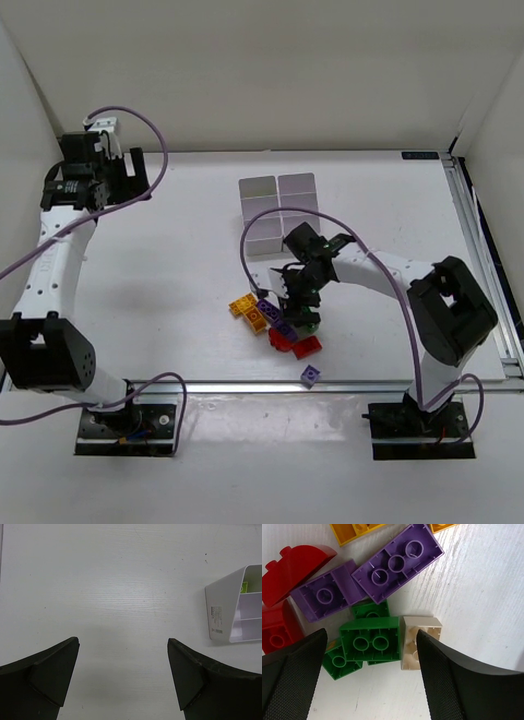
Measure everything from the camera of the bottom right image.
Input: How far is it from the fingertips to the green brick at (369,643)? Reply in plain English.
Output: Measured from the fingertips, the green brick at (369,643) is 0.9cm away.
